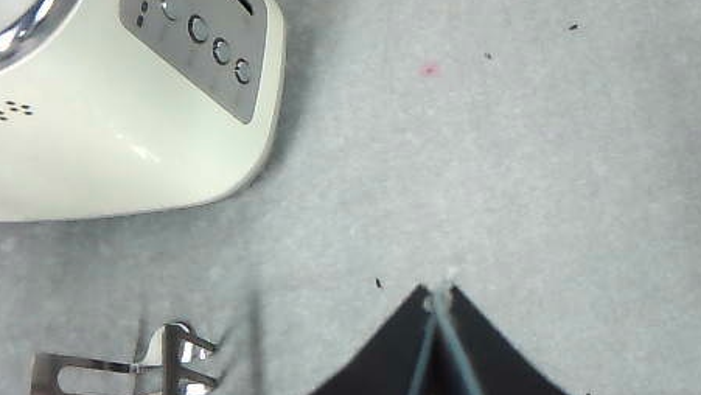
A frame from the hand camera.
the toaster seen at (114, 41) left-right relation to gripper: Left.
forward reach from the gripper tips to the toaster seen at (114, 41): 17.7 cm.
